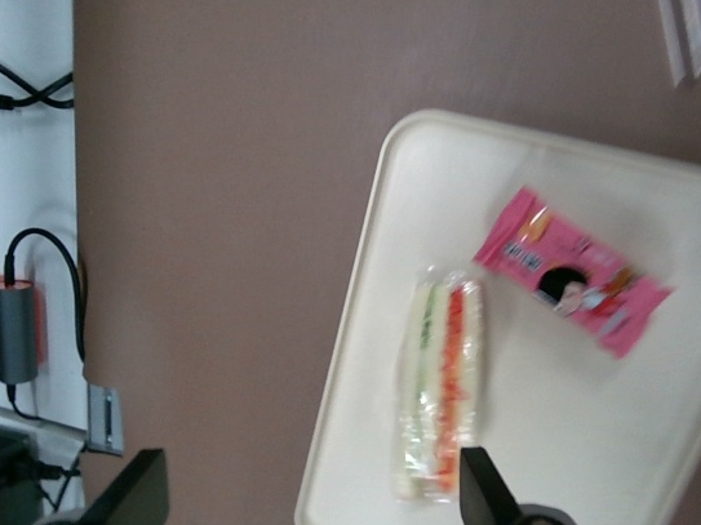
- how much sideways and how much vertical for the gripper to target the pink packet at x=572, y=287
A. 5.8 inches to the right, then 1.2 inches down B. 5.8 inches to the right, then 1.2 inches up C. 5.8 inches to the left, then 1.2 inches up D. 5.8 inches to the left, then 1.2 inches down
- B
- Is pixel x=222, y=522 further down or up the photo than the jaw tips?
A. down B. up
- A
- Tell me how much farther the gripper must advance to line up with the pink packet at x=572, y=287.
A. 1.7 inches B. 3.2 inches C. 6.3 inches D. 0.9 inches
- C
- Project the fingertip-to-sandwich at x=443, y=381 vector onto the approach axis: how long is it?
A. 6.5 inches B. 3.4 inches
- A
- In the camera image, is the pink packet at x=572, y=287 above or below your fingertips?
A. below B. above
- B
